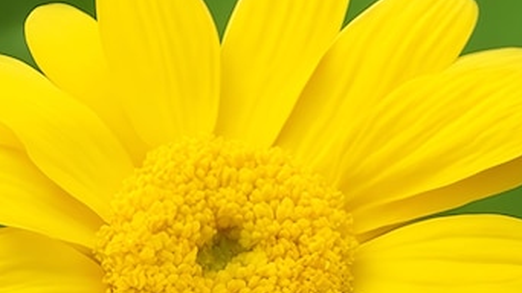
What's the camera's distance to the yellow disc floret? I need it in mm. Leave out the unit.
129
